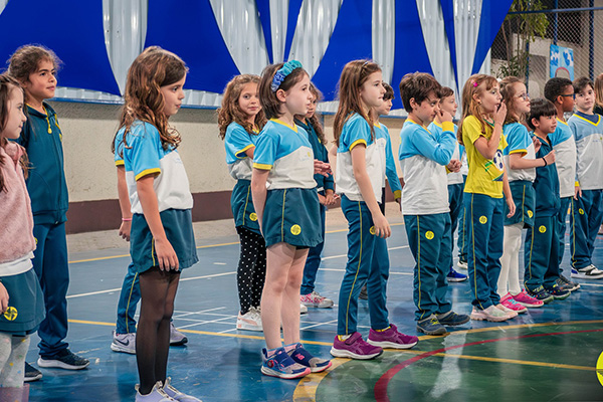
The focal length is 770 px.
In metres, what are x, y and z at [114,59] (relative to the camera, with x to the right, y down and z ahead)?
(-2.48, -1.87, 10.20)

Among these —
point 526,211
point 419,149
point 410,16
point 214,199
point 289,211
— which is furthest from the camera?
point 410,16

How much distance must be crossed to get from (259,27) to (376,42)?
10.7 feet

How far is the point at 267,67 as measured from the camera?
414 cm

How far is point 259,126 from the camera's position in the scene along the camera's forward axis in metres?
5.34

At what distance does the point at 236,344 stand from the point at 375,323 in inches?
34.8

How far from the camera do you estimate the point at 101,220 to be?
10414 millimetres

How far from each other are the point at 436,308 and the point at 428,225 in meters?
0.56

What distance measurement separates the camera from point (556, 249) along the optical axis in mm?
6137

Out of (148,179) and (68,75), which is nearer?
(148,179)

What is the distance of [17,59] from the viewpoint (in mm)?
3988

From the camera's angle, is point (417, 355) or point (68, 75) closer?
point (417, 355)

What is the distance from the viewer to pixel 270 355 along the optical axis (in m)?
4.08

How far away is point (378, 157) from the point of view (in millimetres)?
4547

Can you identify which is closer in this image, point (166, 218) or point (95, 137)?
point (166, 218)

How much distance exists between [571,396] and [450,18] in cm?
1352

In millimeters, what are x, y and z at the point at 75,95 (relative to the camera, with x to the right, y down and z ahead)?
(-2871, -1336, 9797)

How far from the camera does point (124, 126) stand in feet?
11.7

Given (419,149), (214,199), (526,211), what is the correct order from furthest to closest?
(214,199), (526,211), (419,149)

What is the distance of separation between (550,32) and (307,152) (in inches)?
690

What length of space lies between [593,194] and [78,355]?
15.6ft

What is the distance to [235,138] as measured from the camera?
516 centimetres

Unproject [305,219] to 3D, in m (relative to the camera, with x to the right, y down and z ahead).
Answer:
(0.02, 0.10, 4.02)
